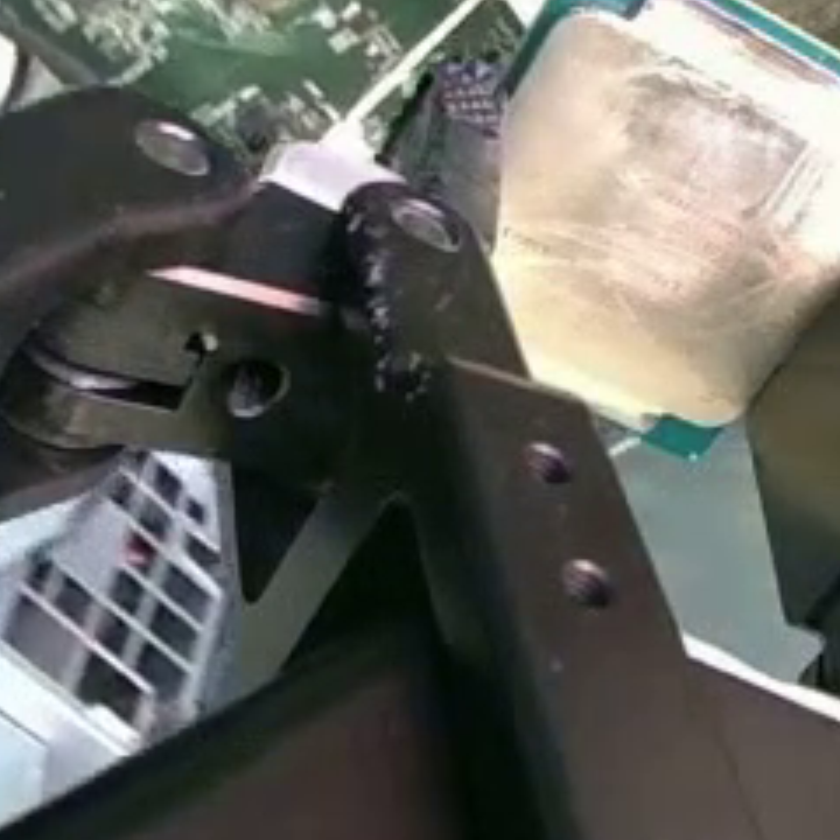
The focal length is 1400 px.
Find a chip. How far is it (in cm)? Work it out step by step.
Pixel: (708, 180)
Edges: (501, 107), (826, 293)
Span in pixels = √((826 − 501)² + (293 − 107)²) = 374 px
True span ≈ 4.1 cm
Depth = focal length × true span / span in pixels = 1400 × 4.1 / 374 = 15.3 cm
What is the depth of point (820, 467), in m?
0.140
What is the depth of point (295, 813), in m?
0.065
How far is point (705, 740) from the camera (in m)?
0.072
